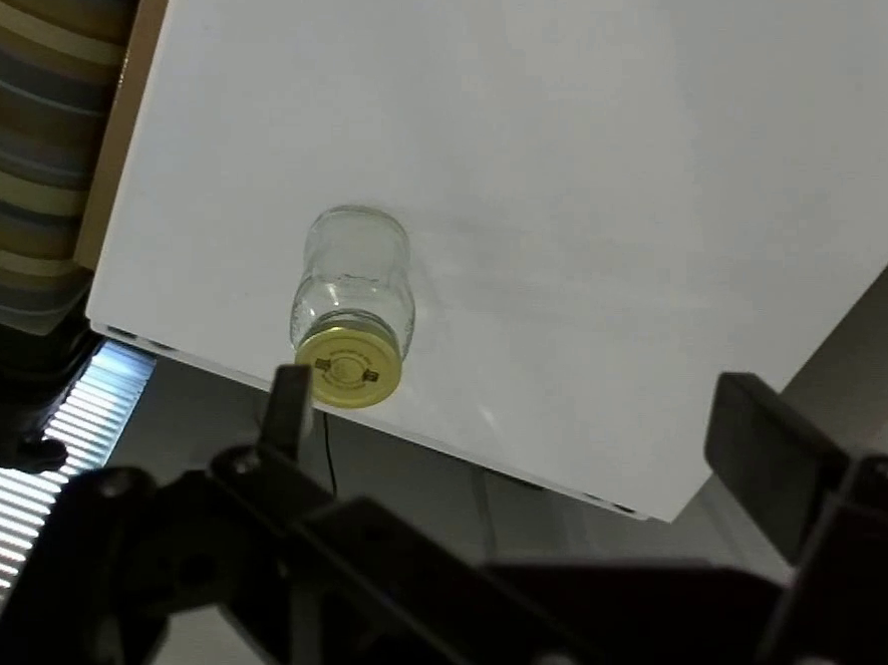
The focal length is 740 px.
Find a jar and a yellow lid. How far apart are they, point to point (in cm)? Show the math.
Jar: at (352, 304), depth ≈ 45.0 cm
Yellow lid: at (347, 349), depth ≈ 44.3 cm
Offset across the image ≈ 2.7 cm
Depth offset = 45.0 − 44.3 = 0.7 cm
Straight-line distance = √(offset across the image² + depth offset²) = √(2.7² + 0.7²) = 2.8 cm
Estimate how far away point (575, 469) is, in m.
0.714
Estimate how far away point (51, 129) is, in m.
0.603
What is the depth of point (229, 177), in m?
0.575
